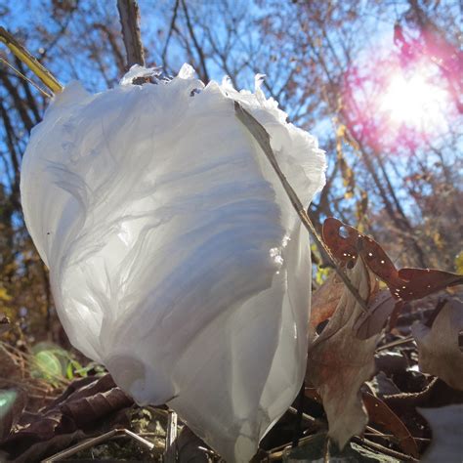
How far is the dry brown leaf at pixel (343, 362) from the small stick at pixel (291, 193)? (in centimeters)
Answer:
About 6.0 cm, straight-line.
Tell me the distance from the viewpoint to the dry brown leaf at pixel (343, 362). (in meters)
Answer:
It's 0.236 m away.
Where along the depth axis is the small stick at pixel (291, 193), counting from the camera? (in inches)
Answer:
About 8.9 in from the camera.
